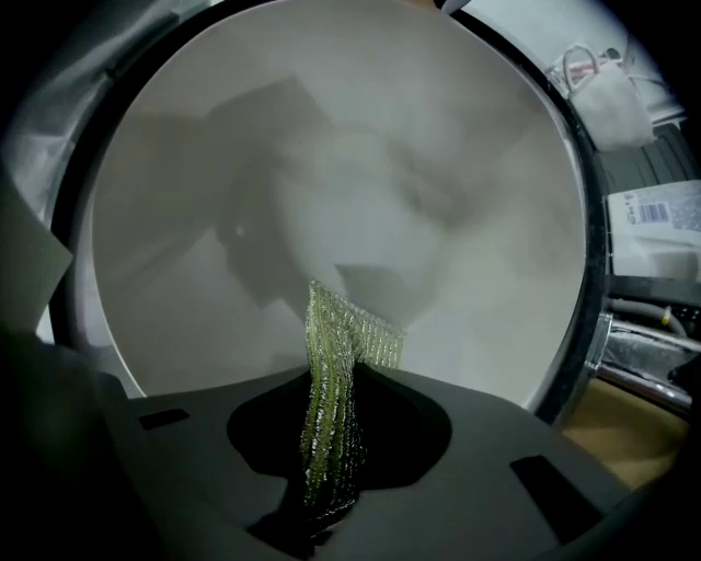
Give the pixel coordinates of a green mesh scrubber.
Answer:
[329, 373]

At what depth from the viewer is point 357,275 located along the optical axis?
4.68 inches

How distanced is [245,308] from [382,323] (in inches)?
4.18

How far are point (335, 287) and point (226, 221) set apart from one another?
4.15 inches

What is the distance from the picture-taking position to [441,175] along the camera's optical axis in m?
0.116

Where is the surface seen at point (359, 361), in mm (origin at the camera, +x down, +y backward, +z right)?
(55, -106, 8)

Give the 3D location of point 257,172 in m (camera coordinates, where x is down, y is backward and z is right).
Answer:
(-0.088, -0.111, -0.073)

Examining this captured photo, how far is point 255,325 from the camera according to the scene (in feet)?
0.378

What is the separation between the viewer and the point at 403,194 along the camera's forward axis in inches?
4.71

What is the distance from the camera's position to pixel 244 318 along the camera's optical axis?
11.5 cm

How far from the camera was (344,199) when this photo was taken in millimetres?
117

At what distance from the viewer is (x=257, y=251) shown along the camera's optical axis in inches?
4.48

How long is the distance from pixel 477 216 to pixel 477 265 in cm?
4.3

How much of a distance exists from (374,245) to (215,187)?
0.145 meters

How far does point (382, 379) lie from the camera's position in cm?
8.0
